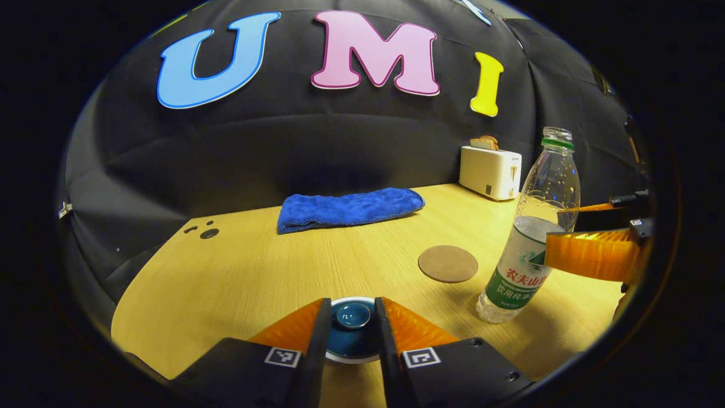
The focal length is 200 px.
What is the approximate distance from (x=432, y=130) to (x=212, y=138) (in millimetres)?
600

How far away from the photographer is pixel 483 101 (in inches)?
20.30

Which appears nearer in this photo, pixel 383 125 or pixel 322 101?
pixel 322 101

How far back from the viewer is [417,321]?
0.097m

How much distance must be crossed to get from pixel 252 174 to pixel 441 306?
1.672 feet

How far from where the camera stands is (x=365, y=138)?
0.494 meters

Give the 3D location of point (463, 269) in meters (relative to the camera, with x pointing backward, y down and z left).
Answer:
(-0.252, 0.107, -0.151)

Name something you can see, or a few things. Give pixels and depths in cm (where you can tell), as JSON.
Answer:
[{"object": "bottle", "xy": [532, 244]}, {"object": "folded blue towel", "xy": [348, 210], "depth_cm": 47.0}, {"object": "round brown coaster", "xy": [447, 263], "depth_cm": 26.9}, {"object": "knobbed lid", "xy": [352, 320], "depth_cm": 11.7}, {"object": "wooden table", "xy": [248, 276], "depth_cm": 25.1}]

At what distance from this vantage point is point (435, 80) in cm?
44.1

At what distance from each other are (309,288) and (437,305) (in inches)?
6.57

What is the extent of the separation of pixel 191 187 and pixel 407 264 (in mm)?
572

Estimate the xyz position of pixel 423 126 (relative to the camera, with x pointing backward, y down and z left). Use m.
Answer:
(-0.518, -0.256, -0.180)

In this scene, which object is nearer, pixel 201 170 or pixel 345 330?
pixel 345 330

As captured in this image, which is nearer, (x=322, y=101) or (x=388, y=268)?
(x=388, y=268)

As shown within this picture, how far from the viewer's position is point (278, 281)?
247 millimetres

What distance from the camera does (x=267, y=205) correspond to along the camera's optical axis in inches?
20.31

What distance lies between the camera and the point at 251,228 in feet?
1.380

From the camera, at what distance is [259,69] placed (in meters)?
0.307
